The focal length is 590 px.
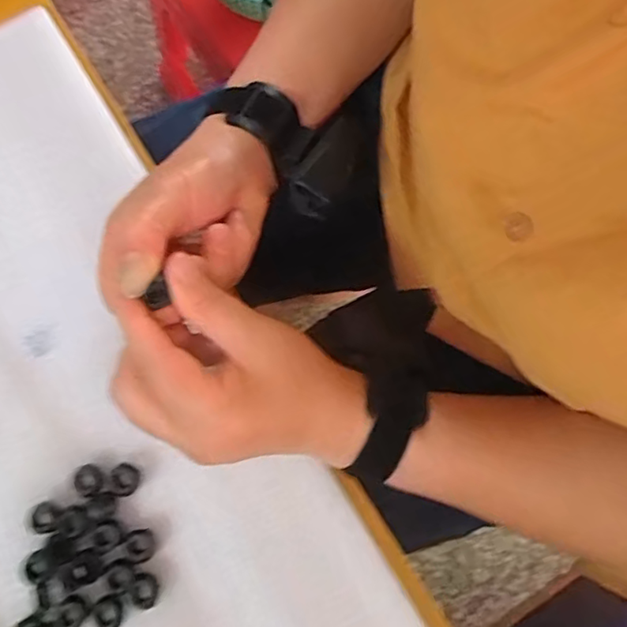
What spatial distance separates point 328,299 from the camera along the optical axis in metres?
0.54

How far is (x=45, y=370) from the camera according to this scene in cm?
35.4

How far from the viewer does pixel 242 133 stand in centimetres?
33.8

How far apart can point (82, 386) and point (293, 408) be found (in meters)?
0.14

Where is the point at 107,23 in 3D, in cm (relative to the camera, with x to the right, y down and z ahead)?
(-33.7, -47.4, 92.4)

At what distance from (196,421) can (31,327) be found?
15.0 cm

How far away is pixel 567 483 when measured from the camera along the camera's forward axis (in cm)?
31.0

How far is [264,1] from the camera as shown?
54.0cm

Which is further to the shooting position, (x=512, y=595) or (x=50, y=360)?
(x=512, y=595)

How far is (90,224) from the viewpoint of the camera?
369mm

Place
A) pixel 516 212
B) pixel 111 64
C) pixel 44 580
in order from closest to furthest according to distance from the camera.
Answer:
pixel 516 212 → pixel 44 580 → pixel 111 64

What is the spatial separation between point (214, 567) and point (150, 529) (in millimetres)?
41

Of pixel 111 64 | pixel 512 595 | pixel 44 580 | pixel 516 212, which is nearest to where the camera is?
pixel 516 212

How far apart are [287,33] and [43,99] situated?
174 millimetres

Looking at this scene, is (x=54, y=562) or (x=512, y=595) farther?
(x=512, y=595)

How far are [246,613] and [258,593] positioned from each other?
0.037 feet

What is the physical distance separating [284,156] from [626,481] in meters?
0.25

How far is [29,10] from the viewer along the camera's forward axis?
1.302ft

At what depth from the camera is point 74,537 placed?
0.33 metres

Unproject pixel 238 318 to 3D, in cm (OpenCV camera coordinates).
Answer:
(-3.7, 0.2, 29.1)

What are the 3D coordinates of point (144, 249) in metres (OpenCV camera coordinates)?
(-0.081, -0.031, 0.277)

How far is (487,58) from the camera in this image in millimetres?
249

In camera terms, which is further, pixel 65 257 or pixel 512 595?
pixel 512 595
